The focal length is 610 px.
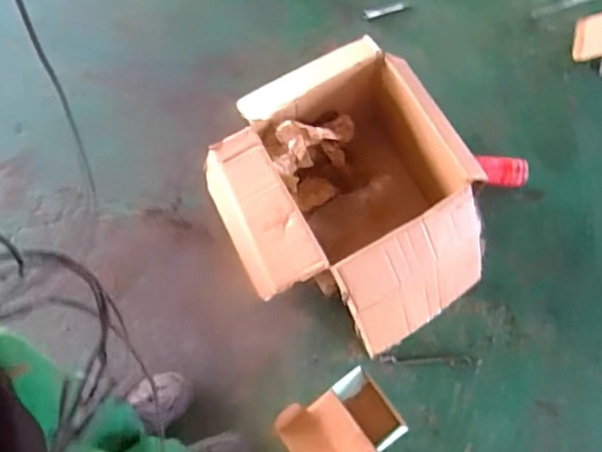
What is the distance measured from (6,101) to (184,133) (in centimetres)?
48.9

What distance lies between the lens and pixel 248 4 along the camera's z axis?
63.76 inches

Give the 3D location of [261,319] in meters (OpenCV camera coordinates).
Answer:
(-0.089, 0.210, 1.363)

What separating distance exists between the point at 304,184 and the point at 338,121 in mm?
161

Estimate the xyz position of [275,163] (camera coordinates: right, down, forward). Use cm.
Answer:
(-5.2, -12.6, 123.1)

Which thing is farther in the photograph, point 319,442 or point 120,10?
point 120,10

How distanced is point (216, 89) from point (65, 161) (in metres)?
0.41

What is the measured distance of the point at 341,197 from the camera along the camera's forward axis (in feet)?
4.38

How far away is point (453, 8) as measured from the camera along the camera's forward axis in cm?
162.1

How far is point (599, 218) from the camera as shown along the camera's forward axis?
4.638 ft

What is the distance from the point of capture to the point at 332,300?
1.35 m

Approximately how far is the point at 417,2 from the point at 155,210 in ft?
2.87

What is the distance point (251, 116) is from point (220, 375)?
1.833 ft

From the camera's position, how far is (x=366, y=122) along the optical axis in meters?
1.31

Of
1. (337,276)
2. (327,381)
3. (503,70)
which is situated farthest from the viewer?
(503,70)

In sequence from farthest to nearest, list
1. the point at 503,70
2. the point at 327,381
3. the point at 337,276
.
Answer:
the point at 503,70
the point at 327,381
the point at 337,276

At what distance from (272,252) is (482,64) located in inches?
31.76

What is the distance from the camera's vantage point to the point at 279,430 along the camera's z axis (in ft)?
4.06

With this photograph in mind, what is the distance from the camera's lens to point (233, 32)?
1.59 metres

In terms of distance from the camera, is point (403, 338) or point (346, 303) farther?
point (403, 338)

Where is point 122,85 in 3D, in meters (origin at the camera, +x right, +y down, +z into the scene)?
(-0.450, -0.355, 1.552)

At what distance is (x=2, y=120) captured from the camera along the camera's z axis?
1545 mm

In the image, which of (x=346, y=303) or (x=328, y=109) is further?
(x=328, y=109)
